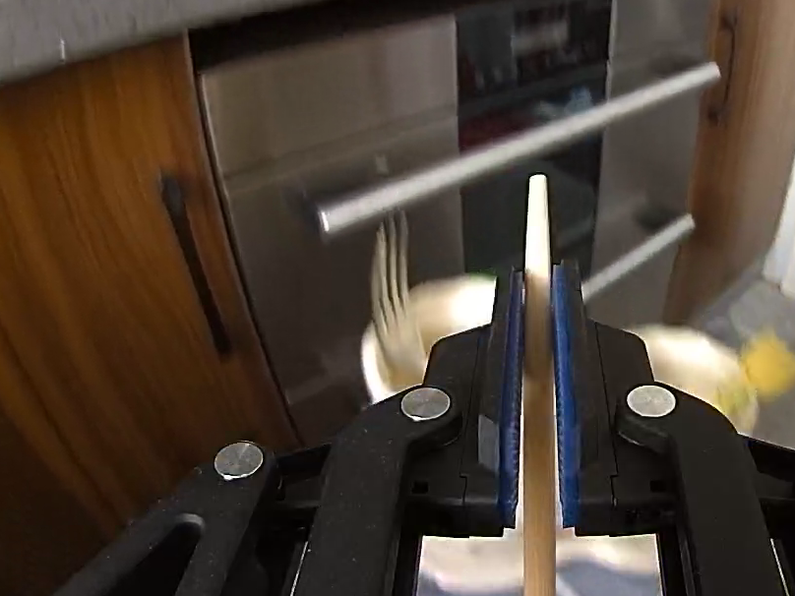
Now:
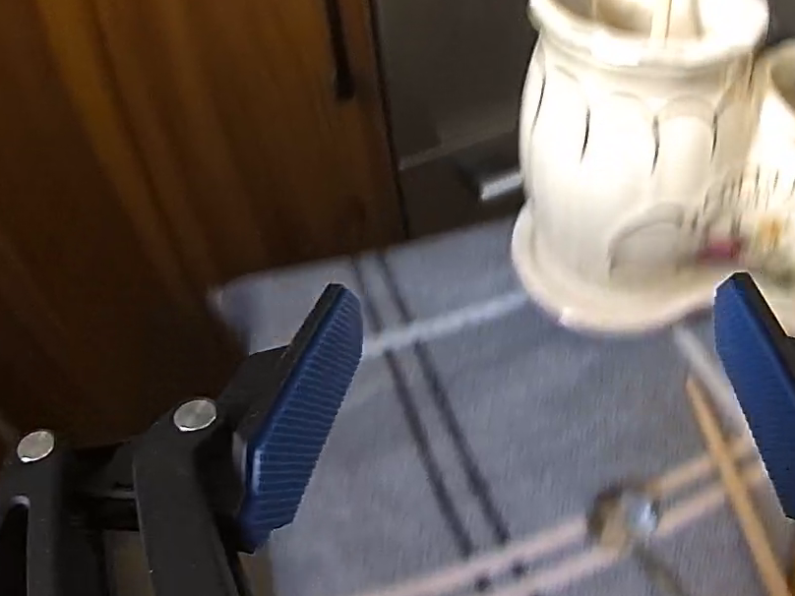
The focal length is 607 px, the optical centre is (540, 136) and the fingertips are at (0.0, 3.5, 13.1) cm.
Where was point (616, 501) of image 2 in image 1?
out of view
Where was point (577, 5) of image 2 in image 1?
[406, 368]
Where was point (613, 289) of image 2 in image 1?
[480, 557]
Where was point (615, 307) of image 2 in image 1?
[484, 571]
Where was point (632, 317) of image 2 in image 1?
[500, 577]
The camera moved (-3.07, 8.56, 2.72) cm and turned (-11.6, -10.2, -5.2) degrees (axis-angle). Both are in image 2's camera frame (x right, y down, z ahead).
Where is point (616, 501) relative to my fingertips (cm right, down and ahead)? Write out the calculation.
Match in image 1: out of view, so can't triangulate
Estimated depth ≈ 20.6 cm
Right of the camera ≈ 3.0 cm
Down from the camera ≈ 14.3 cm
From the fingertips = (right, down, depth) - fingertips = (3.0, 14.3, 20.6) - (0.0, 3.5, 13.1) = (3.0, 10.8, 7.5) cm
Is that point where the fingertips would close? no
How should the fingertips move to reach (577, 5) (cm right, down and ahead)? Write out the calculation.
Match in image 1: (406, 368)
Lens distortion: large, but it mostly cancels out here
With the camera's turn undone = (406, 368) rotated by (11.6, 10.2, 5.2) degrees = (507, 224)
Shift in y = 224 - 5 = 219 px
Pixels from centre = 224 - 136 = 88 px
Depth = (focal length × move down - pixels from centre × move ahead) / shift = (607 × 8.56 - 88 × 2.72) / 219 = (5195.92 - 239.36) / 219 = 4956.56 / 219 = 22.6 cm
Right of the camera = (x - centre x) × depth / focal length = (577 - 540) × 22.6 / 607 = 1.4 cm
Down from the camera = (y - centre y) × depth / focal length = (5 - 136) × 22.6 / 607 = -4.9 cm
From the fingertips = (right, down, depth) - fingertips = (1.4, -4.9, 22.6) - (0.0, 3.5, 13.1) = (1.4, -8.4, 9.5) cm
Is that point where the fingertips would close? no
